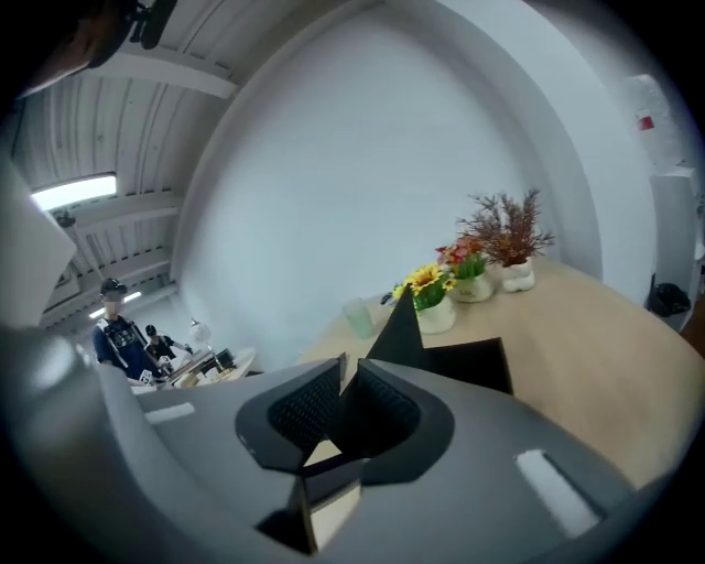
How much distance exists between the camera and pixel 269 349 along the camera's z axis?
148.4 cm

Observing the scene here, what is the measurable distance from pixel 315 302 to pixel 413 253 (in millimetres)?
701

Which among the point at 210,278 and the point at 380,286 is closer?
the point at 380,286

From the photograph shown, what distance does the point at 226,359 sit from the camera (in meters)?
1.00

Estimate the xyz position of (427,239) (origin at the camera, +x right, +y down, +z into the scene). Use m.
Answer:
(0.363, -0.191, 0.755)

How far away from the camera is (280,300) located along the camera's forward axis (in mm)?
1222

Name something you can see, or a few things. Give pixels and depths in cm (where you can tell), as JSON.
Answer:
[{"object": "lid", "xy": [398, 329]}, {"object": "open box", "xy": [476, 360], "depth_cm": 19.7}]

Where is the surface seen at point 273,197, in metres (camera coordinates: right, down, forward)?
(-0.527, -0.542, 0.983)

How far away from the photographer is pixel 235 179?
3.459 ft

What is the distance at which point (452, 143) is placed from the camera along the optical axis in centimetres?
56.4

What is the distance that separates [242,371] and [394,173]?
1.32 m

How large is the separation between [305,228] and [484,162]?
1001mm

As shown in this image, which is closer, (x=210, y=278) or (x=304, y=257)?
(x=304, y=257)

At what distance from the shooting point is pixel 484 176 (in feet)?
1.85

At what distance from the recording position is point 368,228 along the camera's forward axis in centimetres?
84.4

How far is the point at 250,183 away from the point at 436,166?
1214 mm

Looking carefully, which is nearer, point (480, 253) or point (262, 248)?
point (480, 253)

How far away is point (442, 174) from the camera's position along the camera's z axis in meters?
0.63
